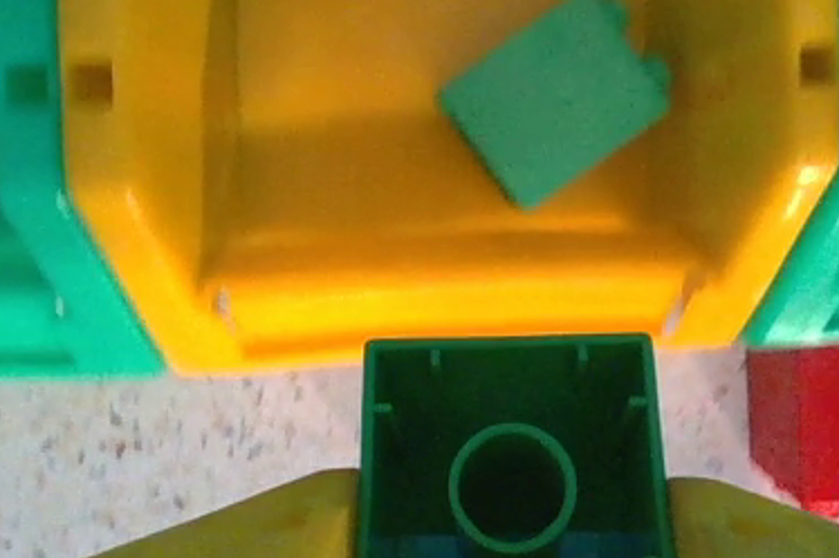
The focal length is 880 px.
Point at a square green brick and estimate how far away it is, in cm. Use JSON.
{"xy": [510, 406], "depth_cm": 10.4}
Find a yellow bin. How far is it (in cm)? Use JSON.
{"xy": [146, 117], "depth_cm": 13.9}
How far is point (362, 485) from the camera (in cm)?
8.5
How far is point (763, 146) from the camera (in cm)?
15.0
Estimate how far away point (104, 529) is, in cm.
21.0
